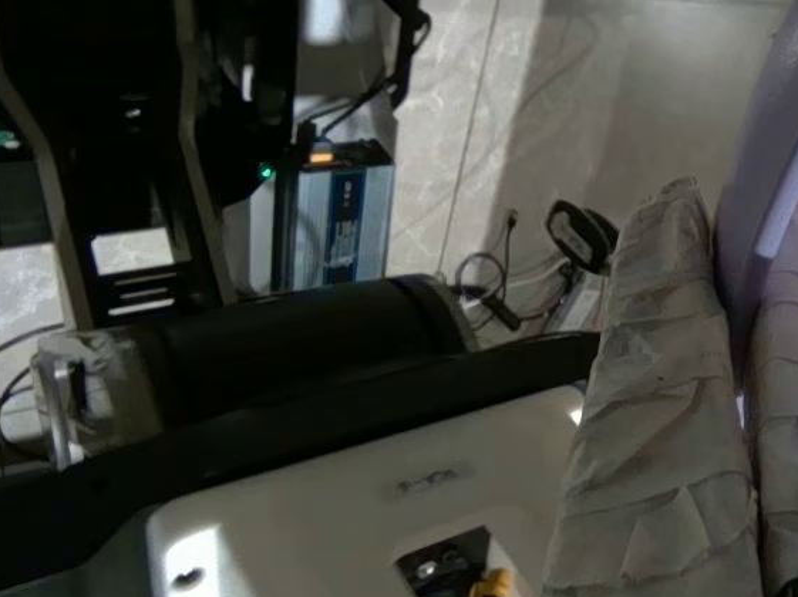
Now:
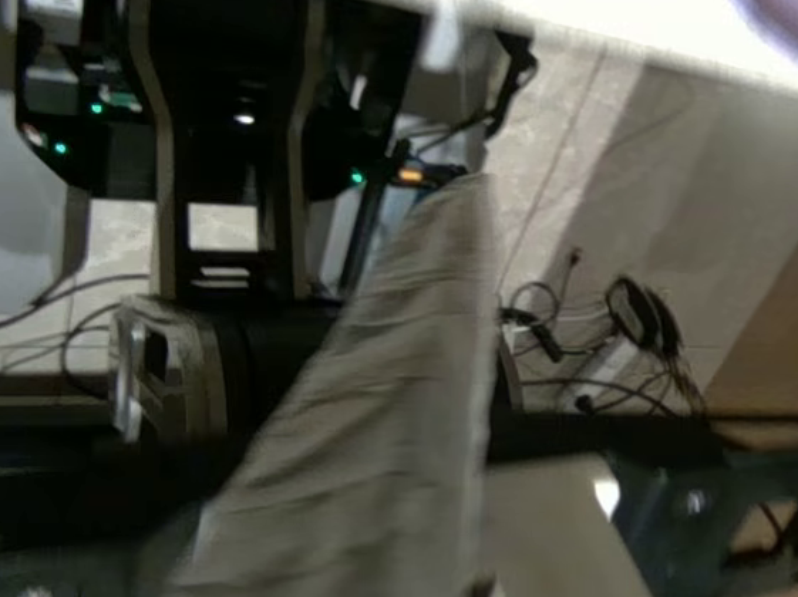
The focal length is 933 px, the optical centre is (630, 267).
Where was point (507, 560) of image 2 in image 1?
[490, 509]
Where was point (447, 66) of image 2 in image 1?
[335, 36]
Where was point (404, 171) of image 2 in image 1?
[314, 155]
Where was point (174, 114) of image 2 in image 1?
[49, 135]
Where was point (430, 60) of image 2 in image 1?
[315, 33]
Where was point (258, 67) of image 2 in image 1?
[132, 76]
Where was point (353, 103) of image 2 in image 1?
[245, 95]
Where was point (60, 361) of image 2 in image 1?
out of view
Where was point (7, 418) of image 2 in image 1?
out of view
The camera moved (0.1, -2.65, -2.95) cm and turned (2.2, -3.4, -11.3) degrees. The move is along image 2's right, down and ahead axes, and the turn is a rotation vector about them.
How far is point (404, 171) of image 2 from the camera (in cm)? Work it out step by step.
Same point in image 1: (314, 155)
Lens distortion: small
With the camera's turn undone = (314, 155) rotated by (-2.2, 3.4, 11.3) degrees = (399, 140)
Parallax in y = 140 - 171 = -31 px
Pixels from centre = 140 - 267 = -127 px
Depth = (focal length × move down - pixels from centre × move ahead) / parallax = (933 × (-2.65) - (-127) × (-2.95)) / (-31) = (-2472.45 - 374.65) / (-31) = -2847.1 / (-31) = 91.8 cm
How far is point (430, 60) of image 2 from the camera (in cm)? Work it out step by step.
Same point in image 1: (315, 33)
Lens distortion: small
With the camera's turn undone = (315, 33) rotated by (-2.2, 3.4, 11.3) degrees = (425, 24)
Parallax in y = 24 - 60 = -36 px
Pixels from centre = 24 - 267 = -243 px
Depth = (focal length × move down - pixels from centre × move ahead) / parallax = (933 × (-2.65) - (-243) × (-2.95)) / (-36) = (-2472.45 - 716.85) / (-36) = -3189.3 / (-36) = 88.6 cm
